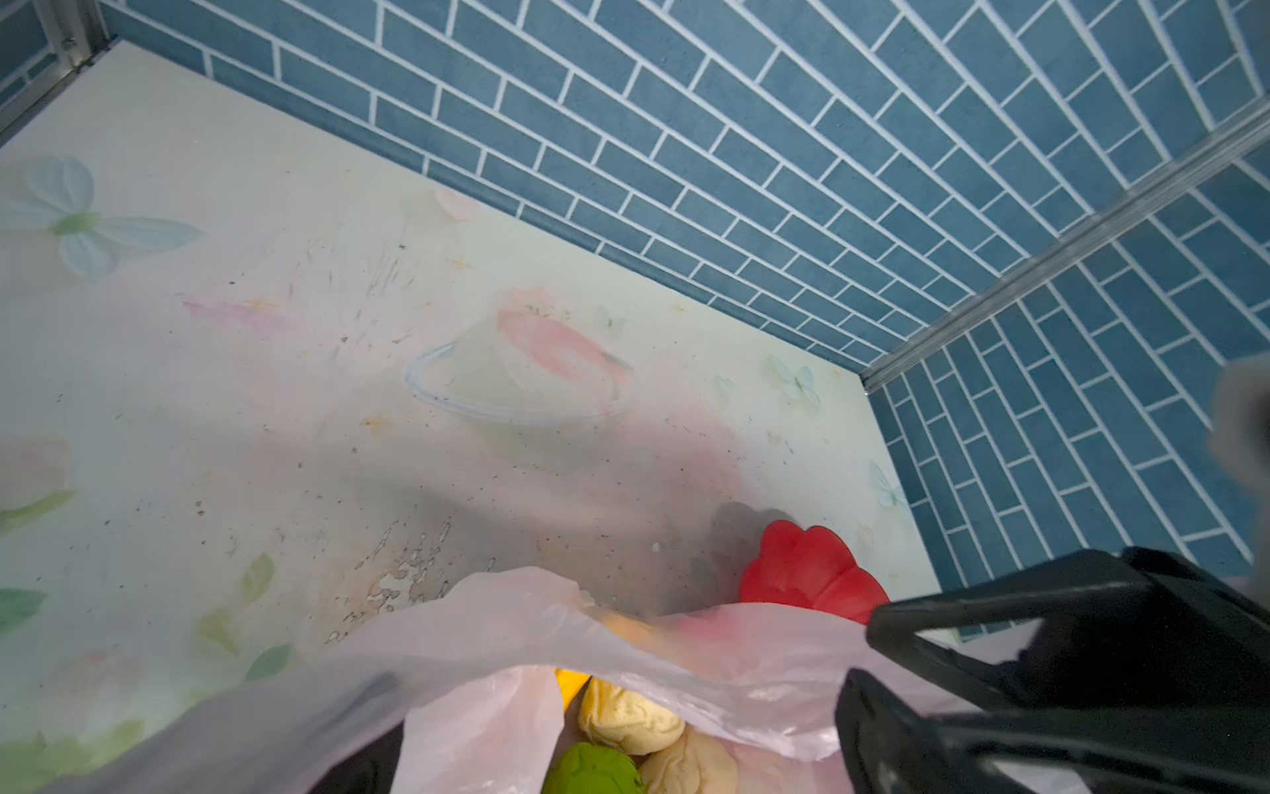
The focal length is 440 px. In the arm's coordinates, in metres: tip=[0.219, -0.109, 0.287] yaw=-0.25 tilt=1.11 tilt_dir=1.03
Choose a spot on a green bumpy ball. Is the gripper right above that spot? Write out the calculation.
Green bumpy ball: pixel (589, 767)
Where the gripper would land: (401, 726)
Error right in the picture ≈ 0.118 m
Error up in the picture ≈ -0.024 m
Picture right, in the arm's axes = (cos(yaw), sin(yaw)) = (cos(-0.25), sin(-0.25)) = (0.969, -0.247)
Picture up, in the arm's axes = (-sin(yaw), cos(yaw)) = (0.247, 0.969)
Move = error right · picture right + error up · picture up = 0.118 · (0.969, -0.247) + (-0.024) · (0.247, 0.969) = (0.108, -0.052) m
Goal = tip + move = (0.219, -0.109) + (0.108, -0.052) = (0.327, -0.161) m
Distance to move = √(0.108² + (-0.052)²) = 0.120 m
Lined up (within 0.02 m)? 0.120 ≥ 0.02, so no
